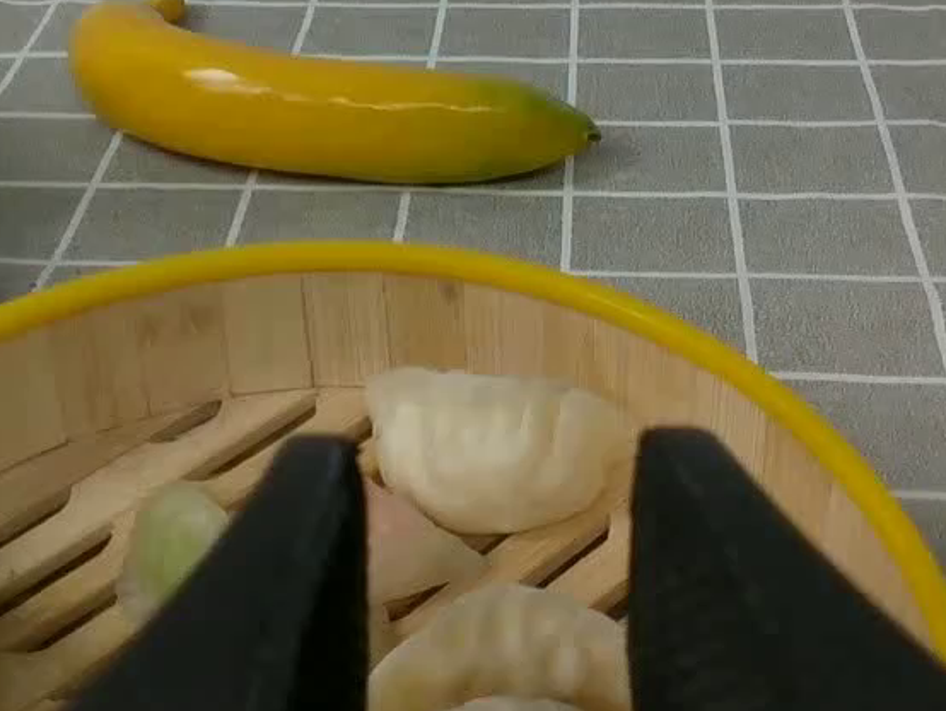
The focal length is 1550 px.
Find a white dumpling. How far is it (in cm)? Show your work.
Location: (497, 445)
Edge pixels: (374, 444), (611, 465)
Size in the image = √((611 - 374)² + (465 - 444)²) = 238 px
Physical size ≈ 4.8 cm
Depth = focal length × physical size / size in the image = 1550 × 4.8 / 238 = 31.3 cm
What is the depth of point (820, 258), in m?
0.403
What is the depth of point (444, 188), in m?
0.436
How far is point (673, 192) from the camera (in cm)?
43.0
